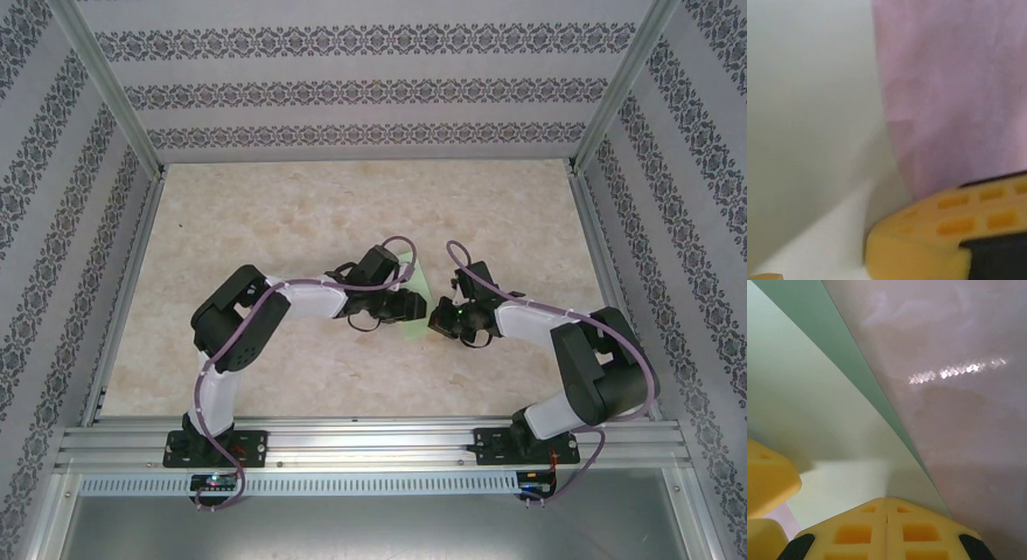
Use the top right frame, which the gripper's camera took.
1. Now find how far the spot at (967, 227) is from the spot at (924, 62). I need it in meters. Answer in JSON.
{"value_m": 0.058}
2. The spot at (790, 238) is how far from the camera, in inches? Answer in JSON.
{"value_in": 4.1}
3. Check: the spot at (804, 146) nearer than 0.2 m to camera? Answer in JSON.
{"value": true}
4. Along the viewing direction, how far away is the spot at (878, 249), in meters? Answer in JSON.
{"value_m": 0.120}
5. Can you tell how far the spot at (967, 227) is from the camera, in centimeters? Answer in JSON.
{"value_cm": 11.2}
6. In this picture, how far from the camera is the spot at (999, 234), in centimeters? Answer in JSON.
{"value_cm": 9.9}
